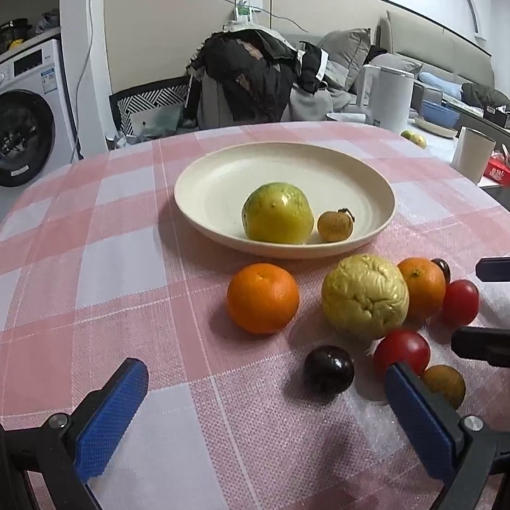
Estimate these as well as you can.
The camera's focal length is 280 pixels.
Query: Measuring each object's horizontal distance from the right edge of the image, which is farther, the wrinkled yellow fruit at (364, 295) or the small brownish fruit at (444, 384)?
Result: the wrinkled yellow fruit
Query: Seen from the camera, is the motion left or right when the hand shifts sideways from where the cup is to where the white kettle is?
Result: left
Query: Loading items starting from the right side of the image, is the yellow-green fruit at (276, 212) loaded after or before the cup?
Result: after
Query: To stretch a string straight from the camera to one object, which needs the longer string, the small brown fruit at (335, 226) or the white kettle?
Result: the white kettle
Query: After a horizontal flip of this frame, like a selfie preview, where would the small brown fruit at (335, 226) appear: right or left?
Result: left
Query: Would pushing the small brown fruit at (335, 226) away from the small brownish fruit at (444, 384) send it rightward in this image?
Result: no
